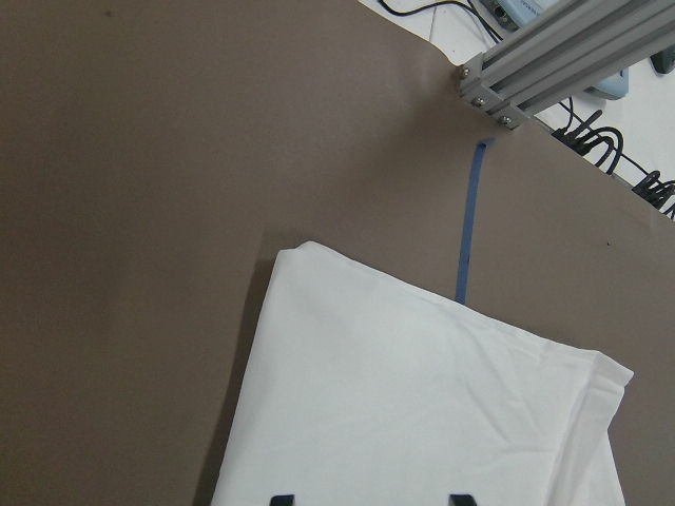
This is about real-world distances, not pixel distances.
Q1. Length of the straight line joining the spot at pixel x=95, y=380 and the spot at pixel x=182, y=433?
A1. The estimated distance from the spot at pixel x=182, y=433 to the spot at pixel x=95, y=380 is 0.049 m.

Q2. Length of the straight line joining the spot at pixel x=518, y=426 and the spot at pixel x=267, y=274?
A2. The estimated distance from the spot at pixel x=267, y=274 to the spot at pixel x=518, y=426 is 0.225 m.

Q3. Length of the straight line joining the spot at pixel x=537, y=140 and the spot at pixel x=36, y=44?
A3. The estimated distance from the spot at pixel x=36, y=44 to the spot at pixel x=537, y=140 is 0.395 m.

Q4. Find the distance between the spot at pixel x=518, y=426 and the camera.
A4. The distance from the camera to the spot at pixel x=518, y=426 is 0.365 m.

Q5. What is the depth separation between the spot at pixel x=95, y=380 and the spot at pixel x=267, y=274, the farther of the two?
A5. The range offset of the spot at pixel x=267, y=274 beyond the spot at pixel x=95, y=380 is 0.058 m.

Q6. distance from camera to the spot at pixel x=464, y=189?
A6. The spot at pixel x=464, y=189 lies at roughly 0.388 m from the camera.

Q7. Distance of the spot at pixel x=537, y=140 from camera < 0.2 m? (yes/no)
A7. no

